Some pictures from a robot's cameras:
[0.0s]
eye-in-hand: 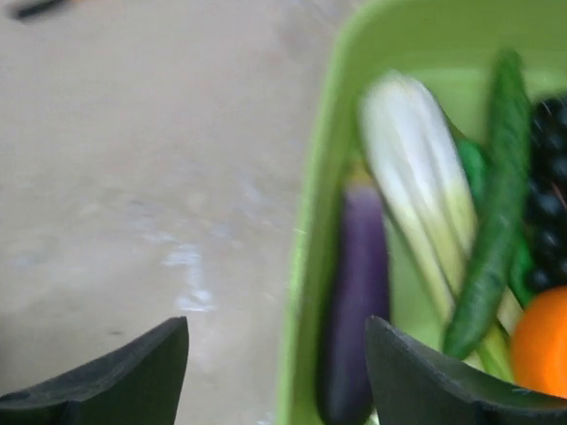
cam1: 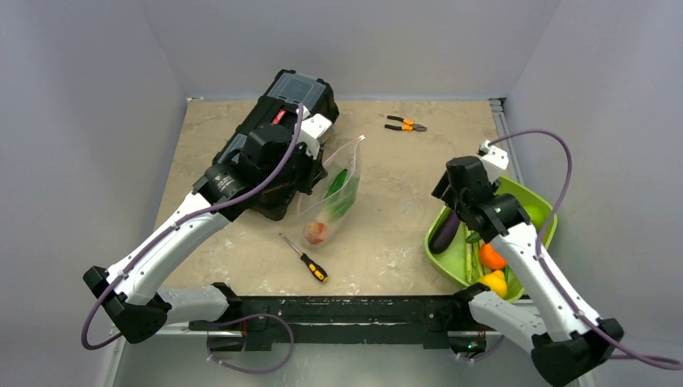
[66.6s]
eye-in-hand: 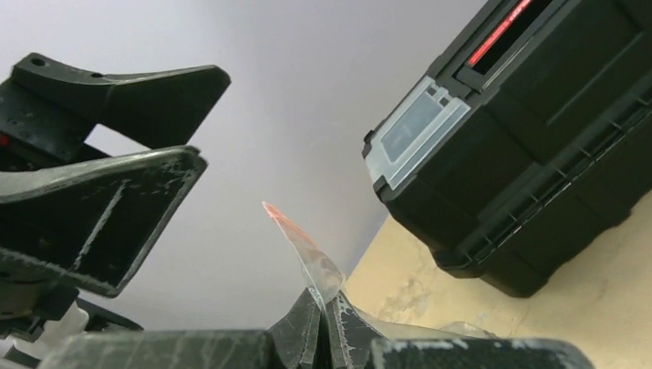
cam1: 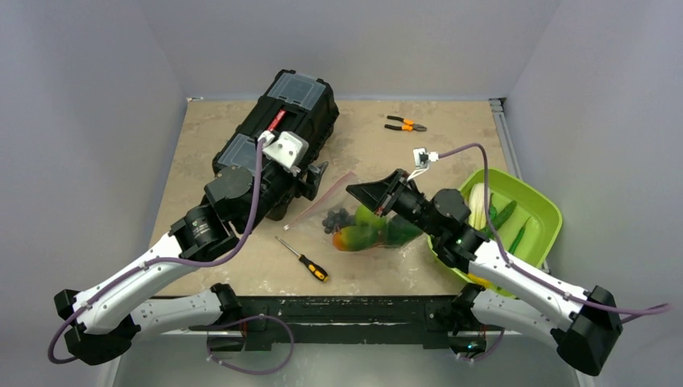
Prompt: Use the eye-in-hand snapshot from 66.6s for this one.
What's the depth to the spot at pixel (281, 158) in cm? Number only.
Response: 74.2

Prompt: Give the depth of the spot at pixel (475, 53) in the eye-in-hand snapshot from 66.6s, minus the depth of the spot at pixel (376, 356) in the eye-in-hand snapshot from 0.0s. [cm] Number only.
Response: 26.9

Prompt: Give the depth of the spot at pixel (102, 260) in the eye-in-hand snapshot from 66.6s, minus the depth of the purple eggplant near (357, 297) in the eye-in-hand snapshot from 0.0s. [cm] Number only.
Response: -10.0

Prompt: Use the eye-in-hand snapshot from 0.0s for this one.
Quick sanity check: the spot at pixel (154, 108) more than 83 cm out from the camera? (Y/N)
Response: N

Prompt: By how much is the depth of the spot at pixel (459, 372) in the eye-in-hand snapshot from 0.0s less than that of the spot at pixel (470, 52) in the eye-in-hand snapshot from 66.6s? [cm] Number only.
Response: 31.9

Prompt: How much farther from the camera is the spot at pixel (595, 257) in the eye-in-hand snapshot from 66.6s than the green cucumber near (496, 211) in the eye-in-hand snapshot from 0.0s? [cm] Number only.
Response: 12.5

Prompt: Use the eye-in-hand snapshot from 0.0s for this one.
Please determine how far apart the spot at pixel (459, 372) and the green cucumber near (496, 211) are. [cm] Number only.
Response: 20.7

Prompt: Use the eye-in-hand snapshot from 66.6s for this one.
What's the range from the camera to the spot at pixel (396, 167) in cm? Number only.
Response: 39.8

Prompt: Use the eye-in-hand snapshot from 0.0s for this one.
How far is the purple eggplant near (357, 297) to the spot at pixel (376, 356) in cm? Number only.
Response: 16.1

